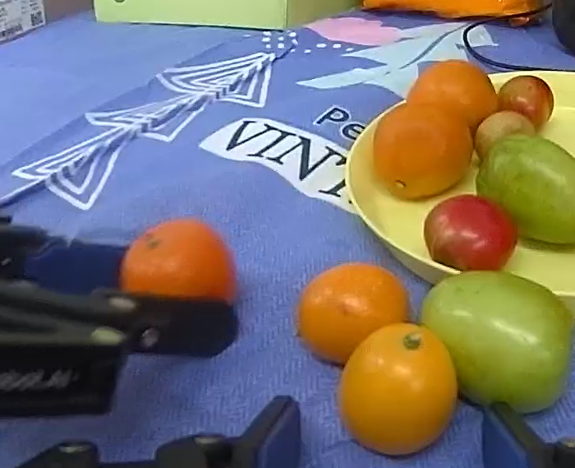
Along the viewing direction, how far away is the surface at (414, 72), in cm? Answer: about 35.9 centimetres
How far is the surface at (489, 210) away from the surface at (448, 395), in cm? Answer: about 8.2 centimetres
Estimate how far from the lens the surface at (94, 66) is. (Unit: cm) Answer: about 47.3 centimetres
